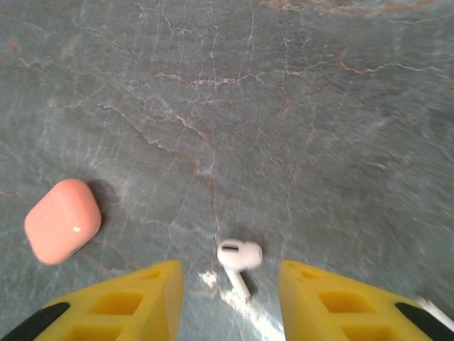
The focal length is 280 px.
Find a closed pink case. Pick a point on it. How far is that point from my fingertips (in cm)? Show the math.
Where the fingertips would meet: pixel (230, 272), depth: about 9.3 cm
Closed pink case: pixel (62, 220), depth: about 18.0 cm
Ahead = object depth - fingertip depth = 18.0 - 9.3 = 8.7 cm
Right of the fingertips: about -11.0 cm
Down from the fingertips: about -0.1 cm
Distance = sqrt(ahead^2 + right^2 + down^2) = sqrt(8.7^2 + (-11.0)^2 + (-0.1)^2) = 14.0 cm
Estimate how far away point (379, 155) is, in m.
0.125
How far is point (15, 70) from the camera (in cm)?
24.3
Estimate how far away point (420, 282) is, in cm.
11.6
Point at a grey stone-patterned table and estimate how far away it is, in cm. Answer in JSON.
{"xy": [284, 106], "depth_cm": 14.4}
